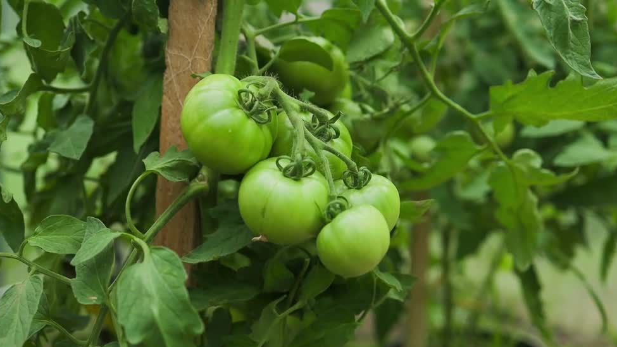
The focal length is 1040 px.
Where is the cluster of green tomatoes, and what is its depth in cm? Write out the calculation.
Position in the image: (292, 168)
Endpoints: (199, 82), (384, 254)
Span in pixels = √((384 − 199)² + (254 − 82)²) = 253 px
Physical span ≈ 16.6 cm
Distance = focal length × physical span / span in pixels = 1040 × 16.6 / 253 = 68.2 cm
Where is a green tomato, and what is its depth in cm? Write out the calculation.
Position in the image: (224, 126)
Endpoints: (194, 86), (253, 164)
Span in pixels = √((253 − 194)² + (164 − 86)²) = 98 px
Physical span ≈ 6.4 cm
Distance = focal length × physical span / span in pixels = 1040 × 6.4 / 98 = 67.9 cm
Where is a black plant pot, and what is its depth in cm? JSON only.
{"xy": [517, 345], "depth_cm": 160.9}
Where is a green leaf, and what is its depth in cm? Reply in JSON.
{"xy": [569, 100], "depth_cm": 79.3}
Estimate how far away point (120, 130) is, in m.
0.854
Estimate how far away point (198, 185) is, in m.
0.752
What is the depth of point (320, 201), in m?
0.675
